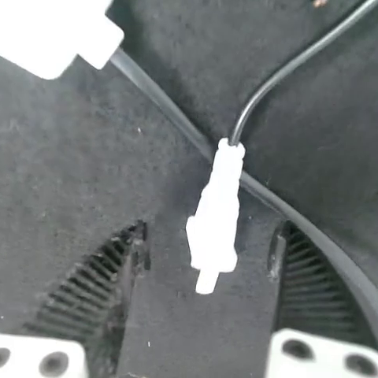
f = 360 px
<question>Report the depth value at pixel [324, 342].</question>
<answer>About 3.1 inches</answer>
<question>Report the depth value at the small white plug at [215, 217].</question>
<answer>About 4.7 inches</answer>
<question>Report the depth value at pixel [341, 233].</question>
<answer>About 5.3 inches</answer>
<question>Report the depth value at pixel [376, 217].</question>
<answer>About 5.2 inches</answer>
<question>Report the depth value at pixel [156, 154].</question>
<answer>About 4.7 inches</answer>
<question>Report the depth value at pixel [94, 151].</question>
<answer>About 4.6 inches</answer>
